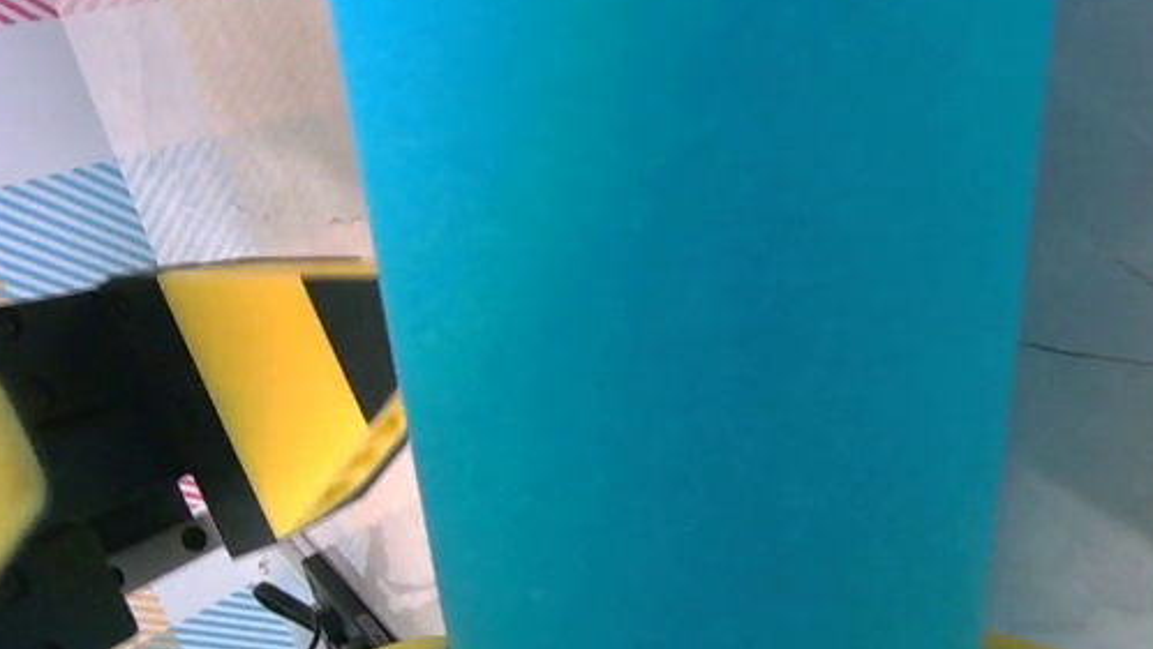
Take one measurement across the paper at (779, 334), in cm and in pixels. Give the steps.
Actual size ~ 4.3 cm
Endpoints: (391, 334), (1015, 334)
Size in pixels = 1015 - 391 = 624 px
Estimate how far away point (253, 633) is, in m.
0.710
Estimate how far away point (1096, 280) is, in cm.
9.3
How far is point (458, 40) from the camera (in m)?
0.050
